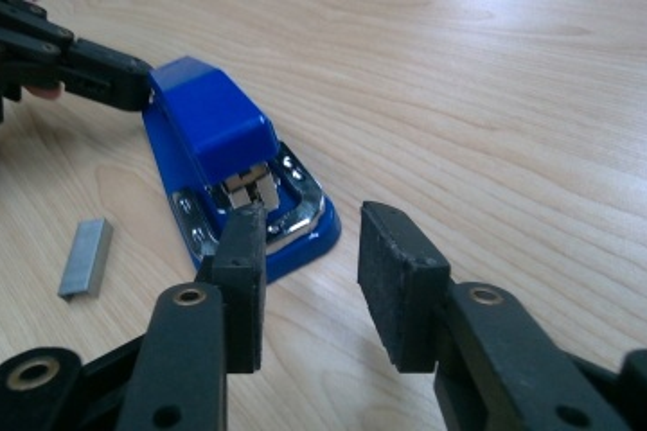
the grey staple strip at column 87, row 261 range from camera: 6.2 inches.
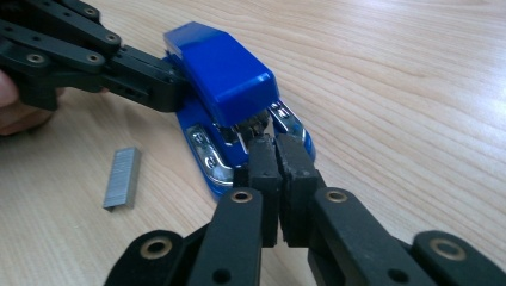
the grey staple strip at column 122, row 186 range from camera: 5.3 inches.
